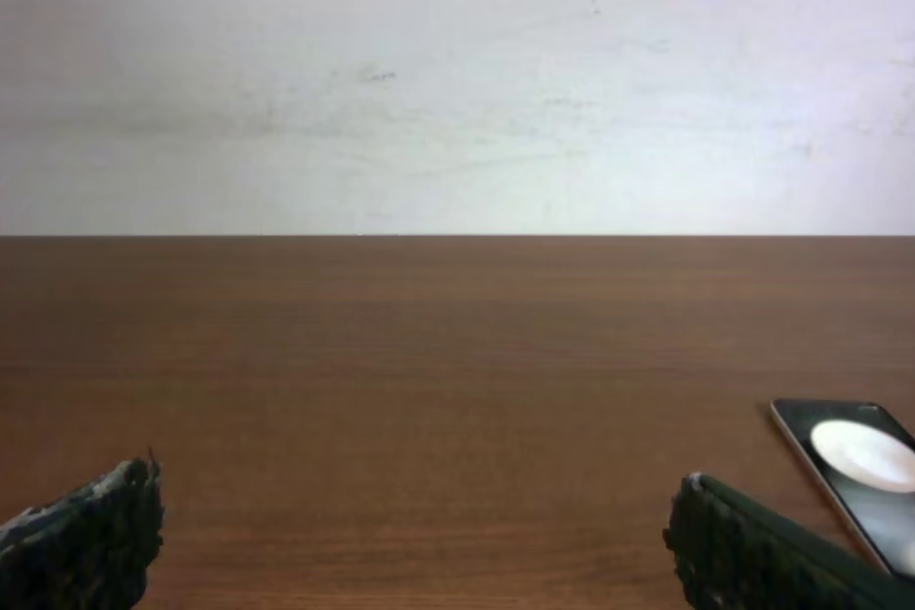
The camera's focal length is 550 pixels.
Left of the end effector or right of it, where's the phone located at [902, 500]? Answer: right
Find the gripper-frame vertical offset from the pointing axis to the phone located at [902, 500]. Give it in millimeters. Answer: down 157
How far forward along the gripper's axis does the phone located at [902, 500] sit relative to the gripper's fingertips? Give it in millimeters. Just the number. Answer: 153
